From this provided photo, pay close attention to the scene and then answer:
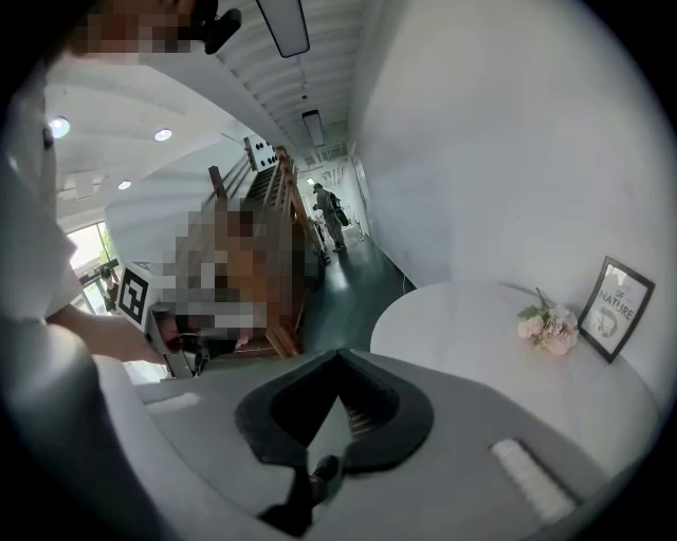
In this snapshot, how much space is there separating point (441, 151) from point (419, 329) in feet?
2.939

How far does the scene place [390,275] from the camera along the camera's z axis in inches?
88.46

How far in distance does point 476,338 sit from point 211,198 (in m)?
3.733

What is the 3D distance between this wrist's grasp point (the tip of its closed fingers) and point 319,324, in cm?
174.0

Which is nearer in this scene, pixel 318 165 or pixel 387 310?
pixel 387 310

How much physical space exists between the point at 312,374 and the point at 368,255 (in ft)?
10.455

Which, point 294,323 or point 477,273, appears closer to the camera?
point 477,273

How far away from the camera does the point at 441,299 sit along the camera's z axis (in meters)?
0.489

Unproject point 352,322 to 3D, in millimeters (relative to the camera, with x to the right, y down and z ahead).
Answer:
(163, 564, 1639)

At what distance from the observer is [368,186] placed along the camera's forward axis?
2618 mm

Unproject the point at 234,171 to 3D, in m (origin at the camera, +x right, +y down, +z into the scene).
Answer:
(-2.521, -2.404, 3.140)

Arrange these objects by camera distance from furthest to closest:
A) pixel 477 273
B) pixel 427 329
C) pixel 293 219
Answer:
pixel 293 219, pixel 477 273, pixel 427 329

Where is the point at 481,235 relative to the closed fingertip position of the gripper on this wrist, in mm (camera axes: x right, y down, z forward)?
(673, -213, 473)

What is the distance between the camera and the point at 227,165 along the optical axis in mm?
2971

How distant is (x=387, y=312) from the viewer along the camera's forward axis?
0.521 meters

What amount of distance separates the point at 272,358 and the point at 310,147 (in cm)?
408.4

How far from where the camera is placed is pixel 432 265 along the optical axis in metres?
1.181

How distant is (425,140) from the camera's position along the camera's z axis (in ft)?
2.377

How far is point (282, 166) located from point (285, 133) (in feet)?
1.980

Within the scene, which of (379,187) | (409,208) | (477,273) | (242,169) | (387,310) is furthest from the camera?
(242,169)

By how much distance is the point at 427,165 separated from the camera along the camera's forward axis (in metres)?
0.819

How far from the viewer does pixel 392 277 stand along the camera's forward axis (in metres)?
2.184

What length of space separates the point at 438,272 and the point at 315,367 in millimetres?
1284

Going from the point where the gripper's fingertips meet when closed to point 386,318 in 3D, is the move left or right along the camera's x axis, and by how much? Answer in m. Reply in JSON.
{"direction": "right", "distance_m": 0.168}

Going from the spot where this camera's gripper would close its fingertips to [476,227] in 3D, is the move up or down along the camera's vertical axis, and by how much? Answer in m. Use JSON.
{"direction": "up", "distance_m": 0.253}

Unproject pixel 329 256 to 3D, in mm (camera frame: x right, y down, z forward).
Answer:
(-193, -329, 3850)

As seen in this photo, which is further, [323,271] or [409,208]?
[323,271]
